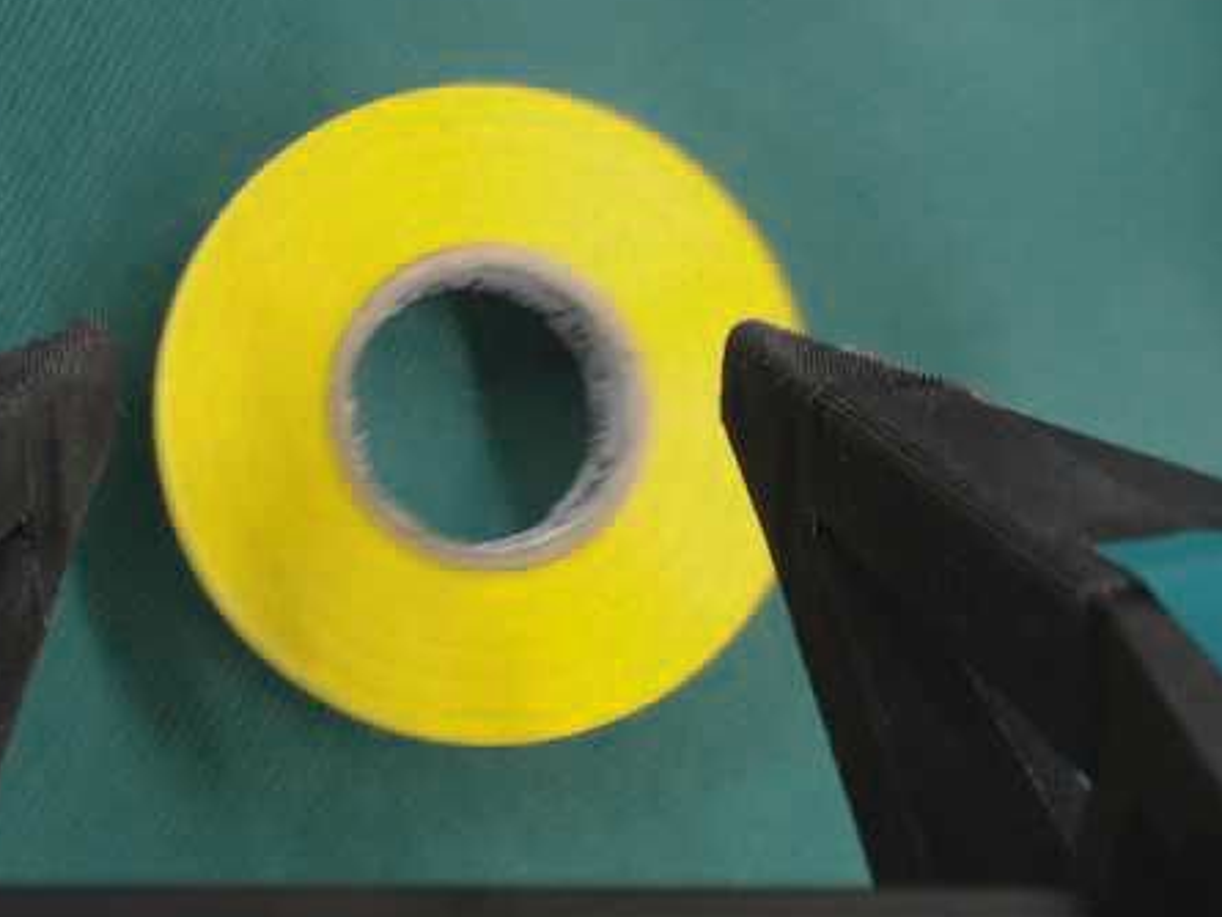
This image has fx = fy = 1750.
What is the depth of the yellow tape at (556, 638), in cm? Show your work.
Real span ≈ 7.4 cm
Edge pixels: (441, 741), (496, 87)
Span in pixels = sqrt((496 - 441)^2 + (741 - 87)^2) = 656 px
Distance from the camera = focal length * real span / span in pixels = 1750 * 7.4 / 656 = 19.7 cm
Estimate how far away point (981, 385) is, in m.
0.222
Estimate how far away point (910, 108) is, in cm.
22.6
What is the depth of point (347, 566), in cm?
19.2
